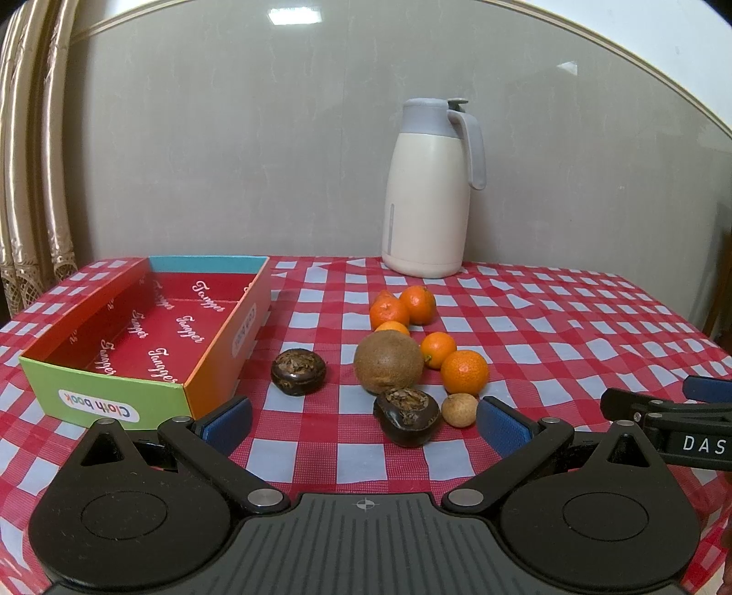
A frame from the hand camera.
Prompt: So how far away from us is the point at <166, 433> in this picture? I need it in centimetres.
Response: 8.1 centimetres

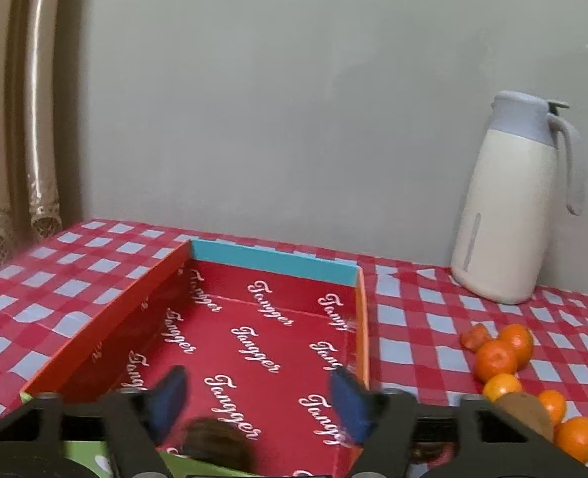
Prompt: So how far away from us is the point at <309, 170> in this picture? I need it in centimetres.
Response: 54.6 centimetres

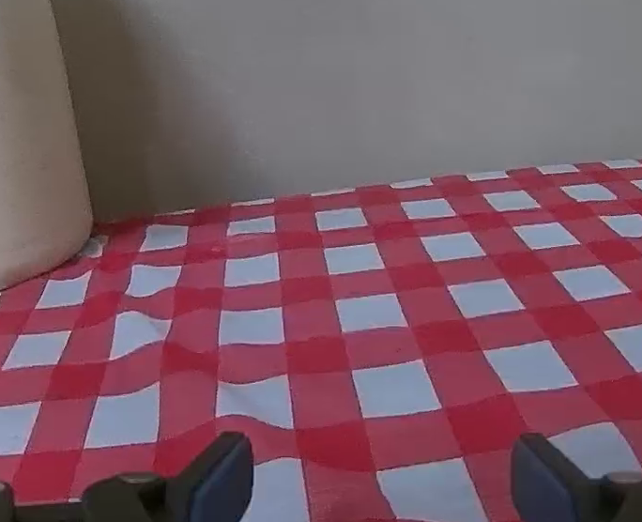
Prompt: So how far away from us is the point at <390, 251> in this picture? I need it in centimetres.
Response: 38.6 centimetres

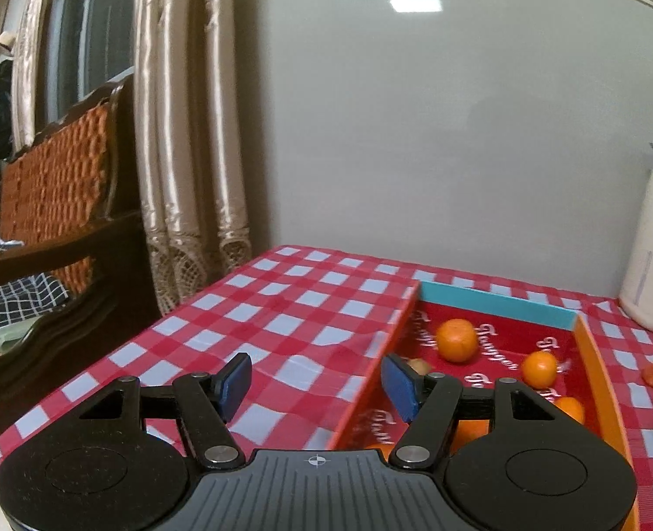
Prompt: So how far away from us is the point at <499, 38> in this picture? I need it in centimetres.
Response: 34.6 centimetres

